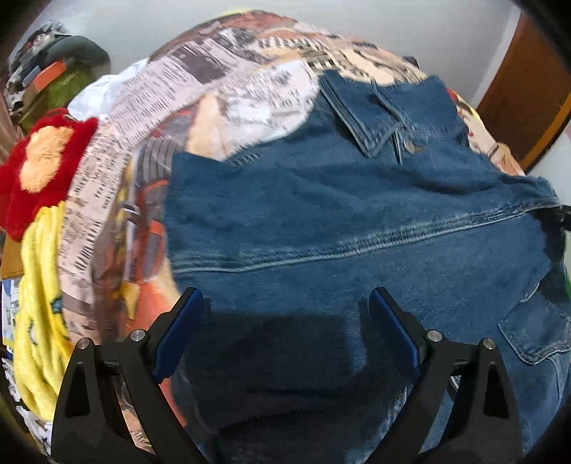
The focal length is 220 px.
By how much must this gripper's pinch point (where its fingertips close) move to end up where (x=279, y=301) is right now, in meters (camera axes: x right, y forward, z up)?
(-0.004, 0.009, -0.013)

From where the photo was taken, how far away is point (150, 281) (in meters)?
0.168

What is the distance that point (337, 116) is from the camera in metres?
0.187

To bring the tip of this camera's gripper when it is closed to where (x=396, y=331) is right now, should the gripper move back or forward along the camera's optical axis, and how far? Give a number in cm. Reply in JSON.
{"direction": "back", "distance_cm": 5.3}

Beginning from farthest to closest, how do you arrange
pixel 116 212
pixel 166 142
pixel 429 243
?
pixel 166 142, pixel 116 212, pixel 429 243

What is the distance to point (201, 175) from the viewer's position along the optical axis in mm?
175

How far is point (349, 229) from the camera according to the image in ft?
0.522

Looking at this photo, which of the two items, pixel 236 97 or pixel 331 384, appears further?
pixel 236 97

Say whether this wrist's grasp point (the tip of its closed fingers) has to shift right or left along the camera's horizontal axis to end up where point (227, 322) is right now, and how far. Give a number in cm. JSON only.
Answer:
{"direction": "left", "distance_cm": 3.9}

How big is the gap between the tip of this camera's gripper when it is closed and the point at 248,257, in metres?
0.036

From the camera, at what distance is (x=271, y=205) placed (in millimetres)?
170

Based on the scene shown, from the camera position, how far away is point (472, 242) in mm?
147

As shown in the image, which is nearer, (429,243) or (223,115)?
(429,243)

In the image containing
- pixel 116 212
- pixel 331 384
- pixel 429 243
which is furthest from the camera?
pixel 116 212

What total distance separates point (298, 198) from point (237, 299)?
0.296 feet

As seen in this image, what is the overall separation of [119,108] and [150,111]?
83 mm

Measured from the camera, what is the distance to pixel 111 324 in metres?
0.157

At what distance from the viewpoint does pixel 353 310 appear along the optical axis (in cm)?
13.3

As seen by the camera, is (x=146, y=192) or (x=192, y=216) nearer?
(x=192, y=216)

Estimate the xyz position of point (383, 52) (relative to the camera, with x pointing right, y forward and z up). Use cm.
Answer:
(27.2, 41.4, 49.2)

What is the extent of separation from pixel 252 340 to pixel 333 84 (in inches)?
9.36

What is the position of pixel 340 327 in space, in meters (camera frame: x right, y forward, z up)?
(0.035, 0.130, -0.064)

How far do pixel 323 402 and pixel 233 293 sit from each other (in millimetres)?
99

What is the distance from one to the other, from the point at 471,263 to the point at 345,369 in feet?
0.452

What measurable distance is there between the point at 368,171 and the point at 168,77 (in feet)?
1.267

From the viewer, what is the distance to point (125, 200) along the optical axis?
0.600 ft

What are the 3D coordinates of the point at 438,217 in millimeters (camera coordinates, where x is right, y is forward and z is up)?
(132, 157, 11)
